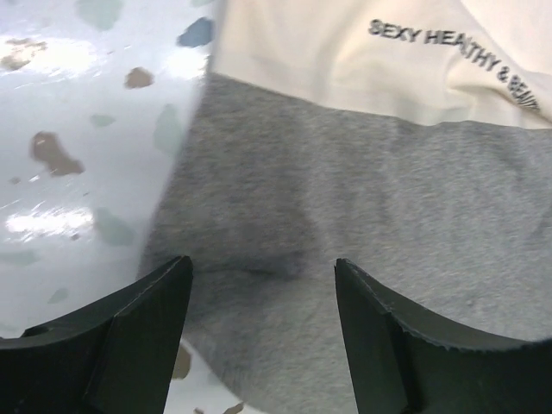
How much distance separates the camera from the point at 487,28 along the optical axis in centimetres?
17.7

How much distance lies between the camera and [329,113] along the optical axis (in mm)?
159

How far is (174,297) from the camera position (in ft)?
0.40

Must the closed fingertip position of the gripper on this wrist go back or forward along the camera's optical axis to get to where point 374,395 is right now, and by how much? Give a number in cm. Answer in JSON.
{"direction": "back", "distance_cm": 5.8}

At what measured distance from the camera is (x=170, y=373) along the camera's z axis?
0.12 meters

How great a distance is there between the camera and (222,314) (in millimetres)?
165

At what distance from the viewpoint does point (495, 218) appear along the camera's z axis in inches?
8.30

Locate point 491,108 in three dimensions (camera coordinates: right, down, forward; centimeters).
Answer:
(11.4, -5.5, 18.2)

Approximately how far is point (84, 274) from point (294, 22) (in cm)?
13.9

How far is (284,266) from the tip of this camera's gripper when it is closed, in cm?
2.4

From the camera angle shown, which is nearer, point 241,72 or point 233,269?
point 241,72

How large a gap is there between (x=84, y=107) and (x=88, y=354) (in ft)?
0.32

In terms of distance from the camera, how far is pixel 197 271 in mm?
156

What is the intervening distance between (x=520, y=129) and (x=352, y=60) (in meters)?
0.12

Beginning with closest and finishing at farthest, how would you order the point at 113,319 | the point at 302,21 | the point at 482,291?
the point at 113,319
the point at 302,21
the point at 482,291

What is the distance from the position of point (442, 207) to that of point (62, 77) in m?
0.19

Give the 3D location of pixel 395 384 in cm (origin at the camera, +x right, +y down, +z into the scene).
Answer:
(2.5, 3.9, 7.5)

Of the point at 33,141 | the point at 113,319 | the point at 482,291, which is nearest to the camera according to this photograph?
the point at 113,319

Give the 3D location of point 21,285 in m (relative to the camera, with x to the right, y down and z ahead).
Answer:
(-0.104, 0.030, 0.133)

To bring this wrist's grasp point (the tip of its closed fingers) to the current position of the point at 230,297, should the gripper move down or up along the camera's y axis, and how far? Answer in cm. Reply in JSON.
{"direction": "down", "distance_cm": 1.8}

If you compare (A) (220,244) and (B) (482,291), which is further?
(B) (482,291)

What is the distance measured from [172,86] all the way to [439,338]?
0.413 feet

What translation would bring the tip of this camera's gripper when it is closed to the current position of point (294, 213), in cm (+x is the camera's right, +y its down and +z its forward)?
(1.5, -2.3, 1.7)

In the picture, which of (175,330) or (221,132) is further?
(221,132)

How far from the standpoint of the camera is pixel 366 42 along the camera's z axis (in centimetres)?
15.6

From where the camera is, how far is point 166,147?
139 mm
